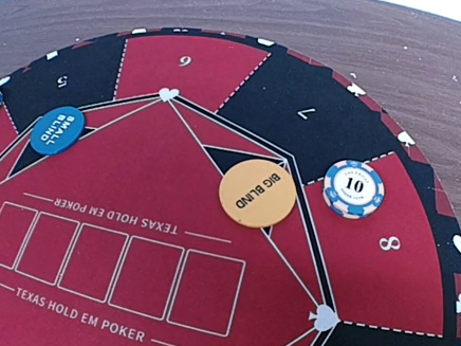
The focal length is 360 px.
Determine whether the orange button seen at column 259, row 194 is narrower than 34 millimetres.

no

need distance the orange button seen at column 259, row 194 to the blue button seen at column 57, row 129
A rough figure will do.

approximately 169 millimetres

